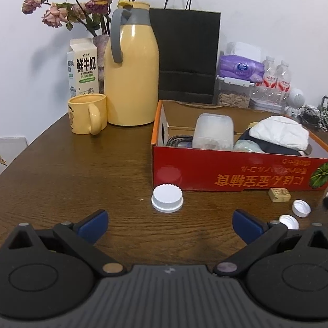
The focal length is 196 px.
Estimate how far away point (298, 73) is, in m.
0.61
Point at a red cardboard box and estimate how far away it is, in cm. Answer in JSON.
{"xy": [245, 171], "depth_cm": 25.3}
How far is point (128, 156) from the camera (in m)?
0.35
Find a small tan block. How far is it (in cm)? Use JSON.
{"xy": [279, 194], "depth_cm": 25.8}
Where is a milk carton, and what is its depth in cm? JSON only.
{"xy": [83, 69], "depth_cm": 45.7}
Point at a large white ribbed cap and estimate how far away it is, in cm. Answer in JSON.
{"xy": [167, 198], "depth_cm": 23.9}
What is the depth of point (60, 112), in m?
0.69
